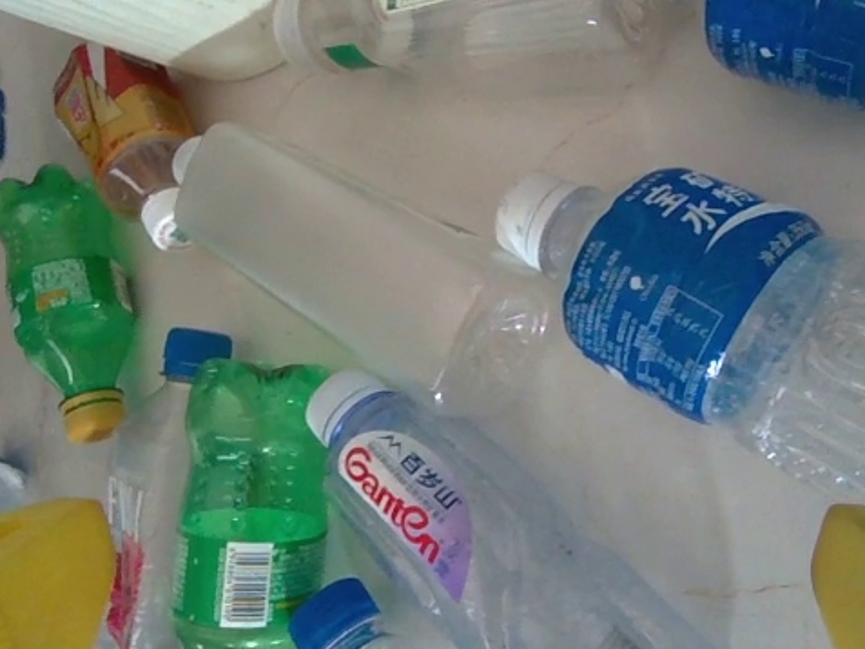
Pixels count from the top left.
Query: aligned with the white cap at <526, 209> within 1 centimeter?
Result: no
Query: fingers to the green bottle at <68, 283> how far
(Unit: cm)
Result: around 35.6 centimeters
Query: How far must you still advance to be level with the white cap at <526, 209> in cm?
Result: around 14.4 centimeters
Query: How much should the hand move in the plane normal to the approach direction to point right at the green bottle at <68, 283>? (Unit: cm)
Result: 21.1 centimeters to the left, then 9.9 centimeters down
